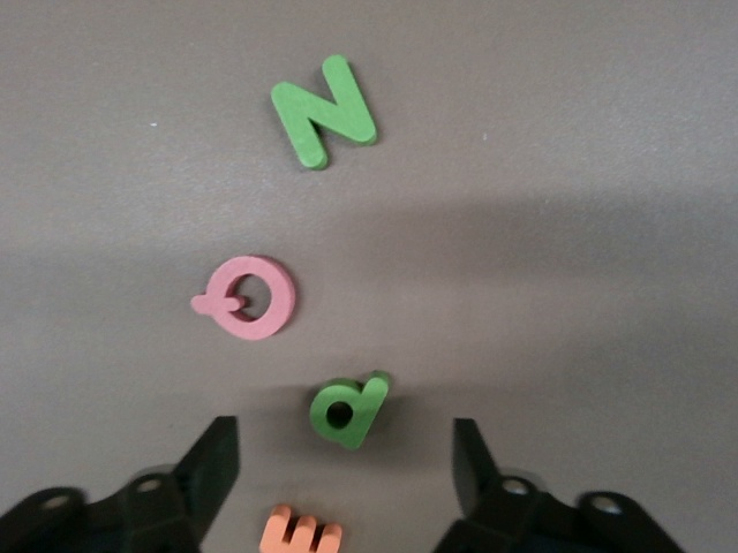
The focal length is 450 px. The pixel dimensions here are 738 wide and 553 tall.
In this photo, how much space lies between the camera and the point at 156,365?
18.4 cm

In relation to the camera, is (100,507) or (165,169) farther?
(165,169)

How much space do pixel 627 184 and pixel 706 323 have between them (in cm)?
6.2

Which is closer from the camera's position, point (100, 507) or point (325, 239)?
point (100, 507)

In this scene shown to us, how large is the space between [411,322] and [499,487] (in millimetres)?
76

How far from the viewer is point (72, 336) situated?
18.4cm

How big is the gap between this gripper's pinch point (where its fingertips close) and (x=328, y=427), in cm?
1.4

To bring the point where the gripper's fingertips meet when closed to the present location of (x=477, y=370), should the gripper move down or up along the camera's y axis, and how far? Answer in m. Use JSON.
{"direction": "up", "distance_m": 0.027}

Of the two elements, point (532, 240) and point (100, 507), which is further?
point (532, 240)

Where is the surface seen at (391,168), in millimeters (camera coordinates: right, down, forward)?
(7, -42, 166)

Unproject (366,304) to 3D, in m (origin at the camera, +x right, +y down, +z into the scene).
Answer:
(-0.003, 0.009, 0.175)

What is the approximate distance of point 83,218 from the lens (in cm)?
17.6

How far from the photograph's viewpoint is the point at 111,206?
0.572 ft

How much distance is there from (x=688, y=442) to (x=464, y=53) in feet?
0.572

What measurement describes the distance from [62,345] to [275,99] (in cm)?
13.4

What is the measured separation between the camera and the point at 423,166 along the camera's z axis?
0.166 meters

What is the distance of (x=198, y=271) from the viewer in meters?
0.177

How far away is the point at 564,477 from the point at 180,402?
16.2 centimetres

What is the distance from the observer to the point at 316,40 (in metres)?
0.161

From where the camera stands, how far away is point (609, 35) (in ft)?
0.509

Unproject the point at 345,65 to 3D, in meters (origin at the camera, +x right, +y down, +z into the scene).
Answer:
(-0.009, -0.075, 0.154)

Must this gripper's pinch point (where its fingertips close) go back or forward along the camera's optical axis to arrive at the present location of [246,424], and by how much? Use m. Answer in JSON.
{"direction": "forward", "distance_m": 0.022}

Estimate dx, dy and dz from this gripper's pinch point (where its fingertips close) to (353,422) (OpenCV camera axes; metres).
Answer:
(0.003, -0.007, 0.010)

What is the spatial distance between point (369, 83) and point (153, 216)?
97 millimetres

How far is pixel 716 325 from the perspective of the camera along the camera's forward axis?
169 millimetres
